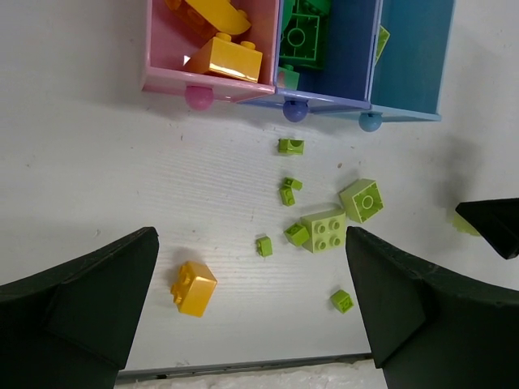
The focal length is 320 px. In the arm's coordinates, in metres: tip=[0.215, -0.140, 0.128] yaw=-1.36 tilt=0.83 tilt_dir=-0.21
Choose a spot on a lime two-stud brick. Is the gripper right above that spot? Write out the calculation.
Lime two-stud brick: pixel (341, 300)
Spot straight below the gripper: (194, 198)
Gap right in the picture ≈ 0.146 m
Gap up in the picture ≈ -0.115 m
Picture right, in the arm's axes = (cos(yaw), sin(yaw)) = (cos(-1.36), sin(-1.36)) = (0.209, -0.978)
Picture up, in the arm's axes = (-sin(yaw), cos(yaw)) = (0.978, 0.209)
Move = gap right × picture right + gap up × picture up = 0.146 × (0.209, -0.978) + (-0.115) × (0.978, 0.209) = (-0.082, -0.167) m
Target = tip + move = (0.215, -0.140) + (-0.082, -0.167) = (0.133, -0.307) m
Distance to move = √((-0.082)² + (-0.167)²) = 0.186 m
Lined up (within 0.02 m)? 0.186 ≥ 0.02, so no
